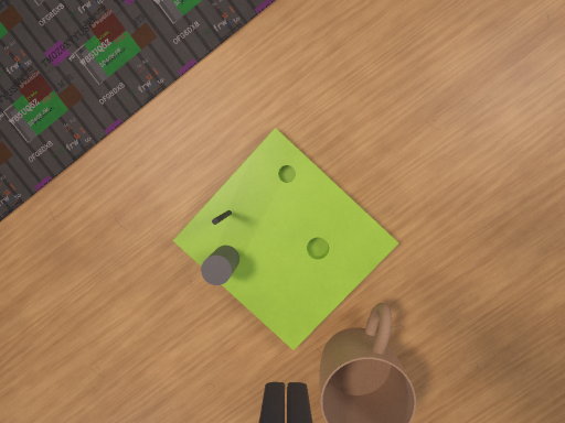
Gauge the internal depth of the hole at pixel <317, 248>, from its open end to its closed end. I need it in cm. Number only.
1.4
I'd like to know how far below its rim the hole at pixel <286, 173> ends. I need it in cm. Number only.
1.3
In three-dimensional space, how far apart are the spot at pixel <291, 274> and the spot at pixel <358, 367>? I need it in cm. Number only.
11.3
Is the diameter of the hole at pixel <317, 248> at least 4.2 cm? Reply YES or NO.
NO
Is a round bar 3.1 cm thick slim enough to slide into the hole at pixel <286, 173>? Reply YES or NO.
NO
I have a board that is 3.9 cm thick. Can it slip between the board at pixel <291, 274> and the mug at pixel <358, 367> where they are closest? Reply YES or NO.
NO
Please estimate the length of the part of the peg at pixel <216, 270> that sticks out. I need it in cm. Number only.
4.5
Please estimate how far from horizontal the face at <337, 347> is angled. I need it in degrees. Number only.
87
